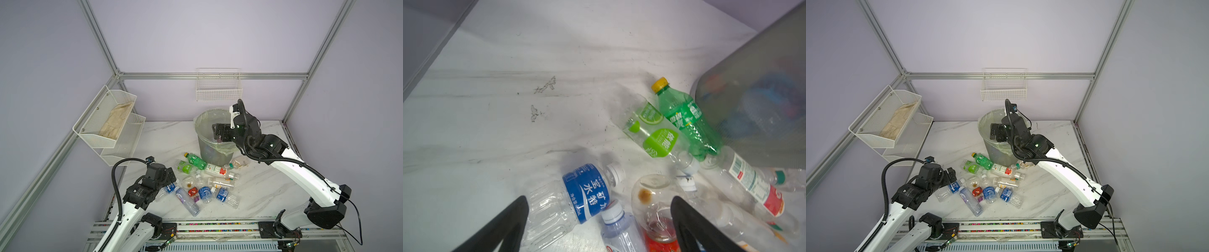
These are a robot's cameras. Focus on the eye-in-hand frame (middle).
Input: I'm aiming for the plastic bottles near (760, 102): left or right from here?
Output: Right.
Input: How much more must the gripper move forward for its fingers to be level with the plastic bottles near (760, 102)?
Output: 15.7 cm.
